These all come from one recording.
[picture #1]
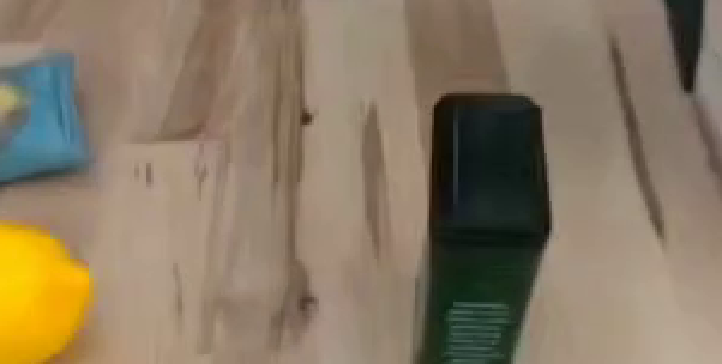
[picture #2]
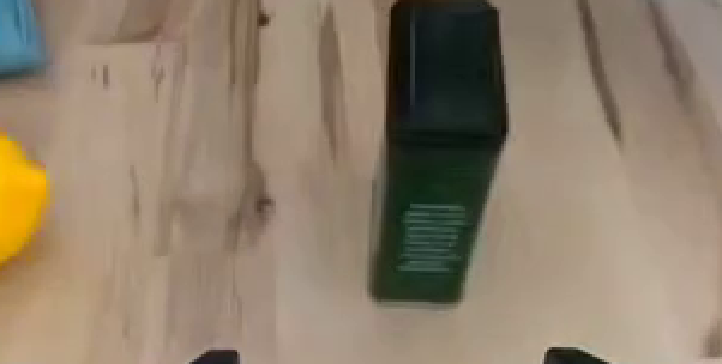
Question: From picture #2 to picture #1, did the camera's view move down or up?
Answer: Up.

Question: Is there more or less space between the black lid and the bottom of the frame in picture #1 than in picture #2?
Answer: Less.

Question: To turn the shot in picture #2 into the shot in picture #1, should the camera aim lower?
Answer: No.

